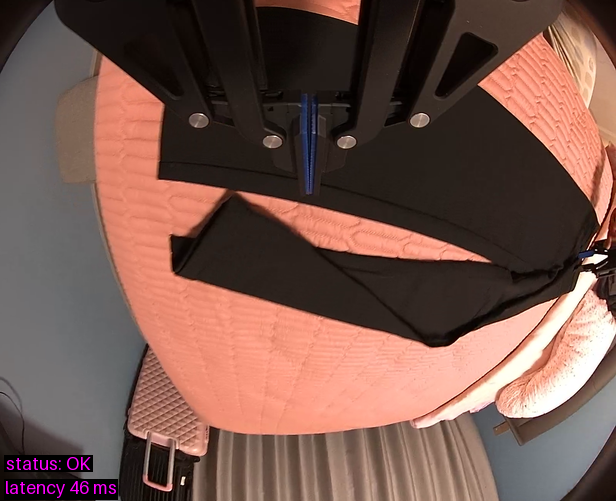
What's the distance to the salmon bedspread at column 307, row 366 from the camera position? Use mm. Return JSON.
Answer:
{"estimate_mm": 445}
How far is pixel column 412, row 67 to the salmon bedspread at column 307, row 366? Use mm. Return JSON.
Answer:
{"estimate_mm": 495}
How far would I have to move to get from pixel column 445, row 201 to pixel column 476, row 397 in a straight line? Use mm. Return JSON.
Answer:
{"estimate_mm": 1173}
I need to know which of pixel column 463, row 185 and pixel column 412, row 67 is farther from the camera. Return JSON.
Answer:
{"estimate": "pixel column 463, row 185"}
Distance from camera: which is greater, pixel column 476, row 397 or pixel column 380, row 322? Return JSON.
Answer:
{"estimate": "pixel column 476, row 397"}
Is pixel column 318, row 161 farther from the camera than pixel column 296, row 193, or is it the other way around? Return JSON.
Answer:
{"estimate": "pixel column 296, row 193"}
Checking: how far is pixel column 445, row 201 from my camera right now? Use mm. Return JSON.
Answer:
{"estimate_mm": 255}
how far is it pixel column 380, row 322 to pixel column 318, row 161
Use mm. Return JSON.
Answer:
{"estimate_mm": 339}
